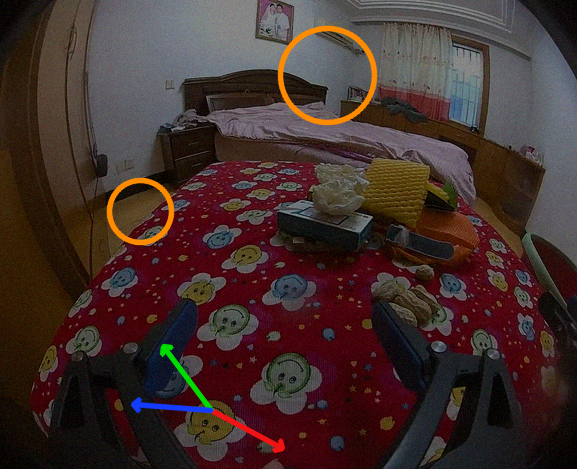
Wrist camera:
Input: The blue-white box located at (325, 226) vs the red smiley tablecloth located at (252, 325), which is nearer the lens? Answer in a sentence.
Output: Looking at the blue-white box located at (325, 226) and the red smiley tablecloth located at (252, 325), what sits nearer the lens is the red smiley tablecloth.
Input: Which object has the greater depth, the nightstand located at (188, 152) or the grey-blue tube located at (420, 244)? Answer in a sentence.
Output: When the nightstand located at (188, 152) and the grey-blue tube located at (420, 244) are compared by camera distance, the farther is the nightstand.
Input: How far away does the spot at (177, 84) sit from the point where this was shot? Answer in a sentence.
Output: From where the picture was taken, the spot at (177, 84) is about 4.9 feet away.
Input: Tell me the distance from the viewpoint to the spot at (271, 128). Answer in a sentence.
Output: The distance from the camera to the spot at (271, 128) comes out to 4.5 feet.
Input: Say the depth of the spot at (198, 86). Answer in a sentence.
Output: Relative to the camera, the spot at (198, 86) sits at a depth of 5.3 feet.
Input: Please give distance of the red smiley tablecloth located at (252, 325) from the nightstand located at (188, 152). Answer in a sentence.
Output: The Euclidean distance from the red smiley tablecloth located at (252, 325) to the nightstand located at (188, 152) measures 6.0 feet.
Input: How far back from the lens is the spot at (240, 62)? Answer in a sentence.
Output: In camera coordinates, the spot at (240, 62) has a depth of 5.8 feet.
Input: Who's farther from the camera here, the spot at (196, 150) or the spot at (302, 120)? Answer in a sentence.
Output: Of the spot at (196, 150) and the spot at (302, 120), the one with the larger depth is the spot at (302, 120).
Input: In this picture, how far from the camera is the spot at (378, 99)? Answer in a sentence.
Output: Seen from the camera, the spot at (378, 99) lies at a depth of 9.5 feet.
